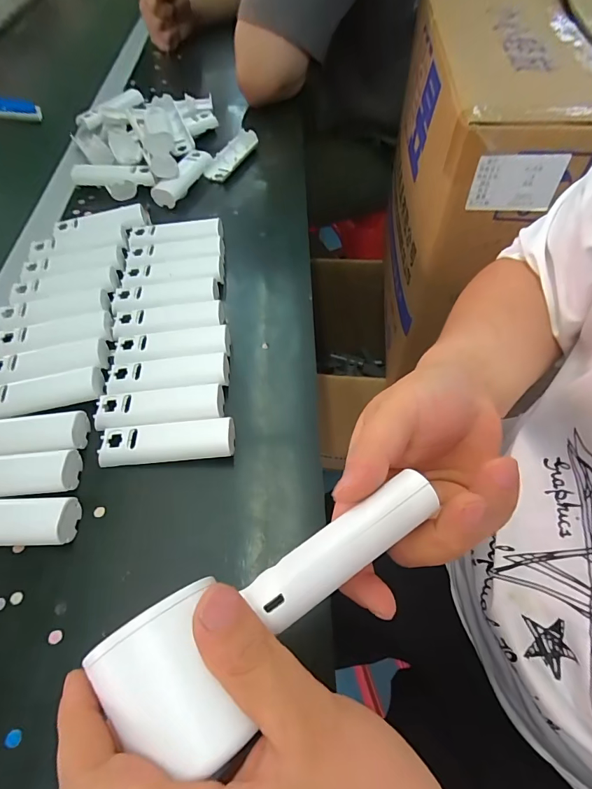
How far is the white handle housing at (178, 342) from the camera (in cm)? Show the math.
Edges: (111, 352), (230, 340)
Physical span ~ 10.9 cm
Span in pixels = sqrt((230 - 111)**2 + (352 - 340)**2) = 120 px
Focal length ~ 390 px
Distance = focal length * physical span / span in pixels = 390 * 10.9 / 120 = 35.4 cm
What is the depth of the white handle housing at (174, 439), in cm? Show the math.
Edges: (97, 450), (234, 436)
Physical span ~ 10.8 cm
Span in pixels = sqrt((234 - 97)**2 + (450 - 436)**2) = 138 px
Distance = focal length * physical span / span in pixels = 390 * 10.8 / 138 = 30.5 cm
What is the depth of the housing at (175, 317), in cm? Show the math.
Edges: (112, 327), (224, 311)
Physical span ~ 10.8 cm
Span in pixels = sqrt((224 - 112)**2 + (327 - 311)**2) = 113 px
Distance = focal length * physical span / span in pixels = 390 * 10.8 / 113 = 37.3 cm
